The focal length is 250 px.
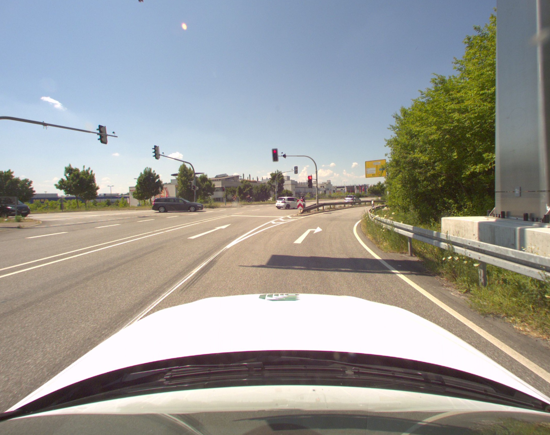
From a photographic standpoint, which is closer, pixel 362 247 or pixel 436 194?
pixel 362 247

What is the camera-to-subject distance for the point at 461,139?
9.68 meters

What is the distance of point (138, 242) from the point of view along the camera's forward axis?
8020mm

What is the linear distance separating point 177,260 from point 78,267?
1949 mm

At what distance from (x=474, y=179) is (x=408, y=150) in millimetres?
3413

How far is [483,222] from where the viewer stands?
5977mm

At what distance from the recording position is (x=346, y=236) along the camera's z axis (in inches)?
383

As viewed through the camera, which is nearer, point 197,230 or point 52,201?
point 197,230

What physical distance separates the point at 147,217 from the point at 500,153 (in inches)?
740

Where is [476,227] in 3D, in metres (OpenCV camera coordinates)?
(5.05, 0.23, 6.22)

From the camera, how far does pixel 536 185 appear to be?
5037mm

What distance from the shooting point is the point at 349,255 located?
6.66 meters

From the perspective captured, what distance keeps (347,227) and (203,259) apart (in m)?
8.88

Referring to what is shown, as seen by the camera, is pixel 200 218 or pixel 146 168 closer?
pixel 200 218

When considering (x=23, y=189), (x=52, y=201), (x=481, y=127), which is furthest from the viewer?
(x=52, y=201)

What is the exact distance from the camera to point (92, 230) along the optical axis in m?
10.9

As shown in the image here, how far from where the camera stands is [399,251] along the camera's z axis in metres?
7.14

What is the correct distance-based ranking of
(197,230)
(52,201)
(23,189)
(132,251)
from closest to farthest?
(132,251) → (197,230) → (23,189) → (52,201)

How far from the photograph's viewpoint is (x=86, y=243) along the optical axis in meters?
7.95

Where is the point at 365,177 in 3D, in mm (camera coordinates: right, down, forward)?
(19159, -8408, 51810)

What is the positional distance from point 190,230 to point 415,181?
460 inches

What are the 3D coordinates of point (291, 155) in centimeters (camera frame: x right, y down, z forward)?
(172, -638, 2546)

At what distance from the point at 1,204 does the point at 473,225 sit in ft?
81.9
